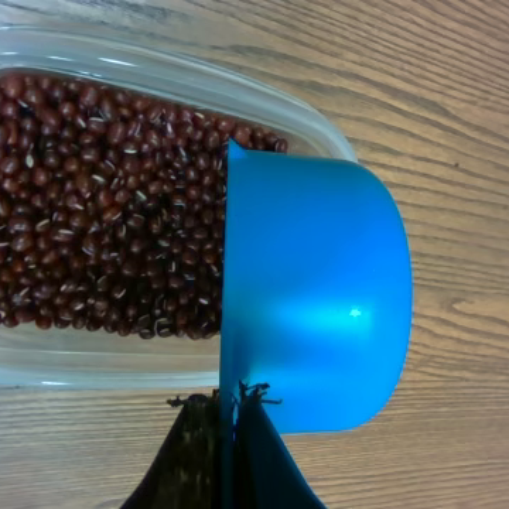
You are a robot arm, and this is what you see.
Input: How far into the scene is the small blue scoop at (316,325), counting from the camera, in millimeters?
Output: 101 mm
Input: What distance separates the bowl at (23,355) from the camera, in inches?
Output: 6.3 in
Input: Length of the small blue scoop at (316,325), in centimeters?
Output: 7.0 cm
